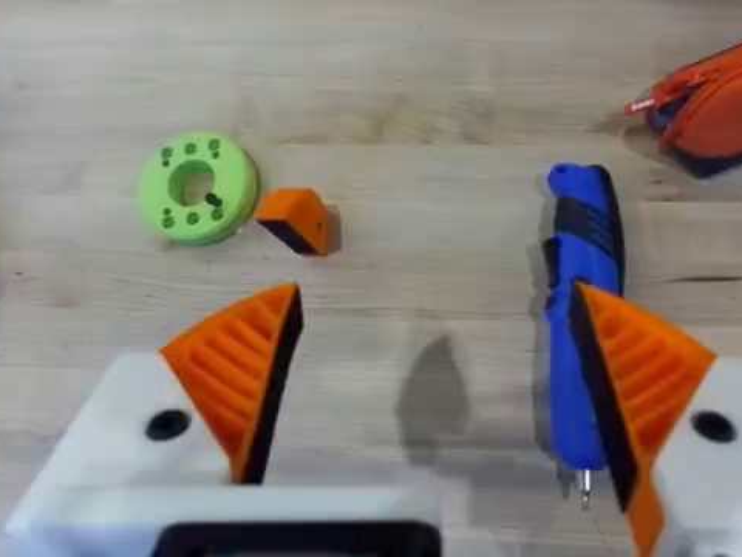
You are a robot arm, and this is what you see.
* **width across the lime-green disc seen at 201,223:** 0.087 m
